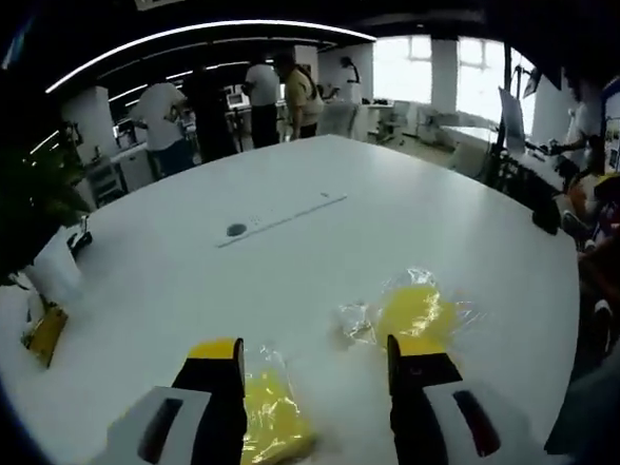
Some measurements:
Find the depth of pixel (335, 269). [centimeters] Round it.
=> 32 cm
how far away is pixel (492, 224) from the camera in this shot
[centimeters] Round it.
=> 38 cm
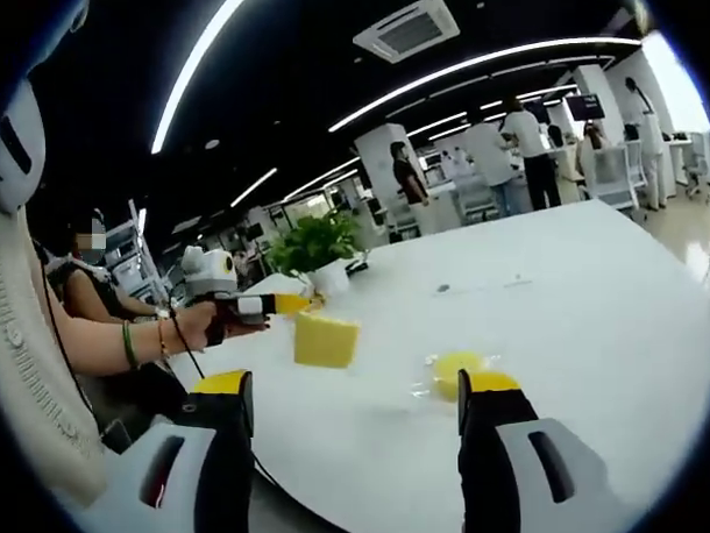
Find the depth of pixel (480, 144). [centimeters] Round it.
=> 222 cm
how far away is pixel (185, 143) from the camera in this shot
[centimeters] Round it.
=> 246 cm
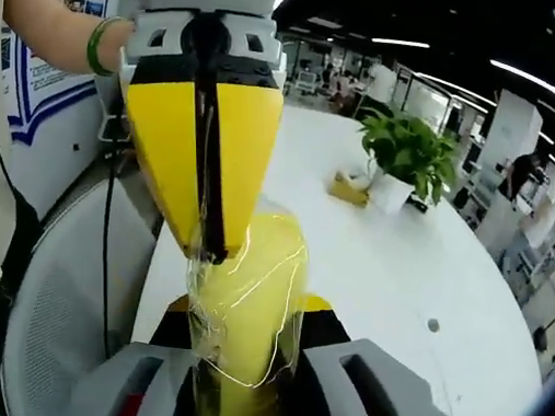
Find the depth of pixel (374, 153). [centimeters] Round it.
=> 70 cm
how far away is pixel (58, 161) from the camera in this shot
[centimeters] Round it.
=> 111 cm
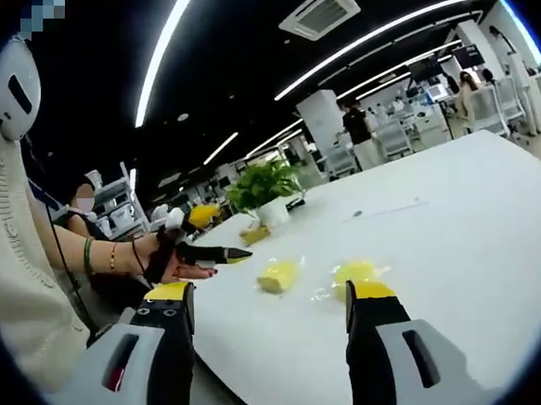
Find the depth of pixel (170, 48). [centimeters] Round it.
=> 152 cm
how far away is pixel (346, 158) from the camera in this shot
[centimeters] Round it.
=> 348 cm
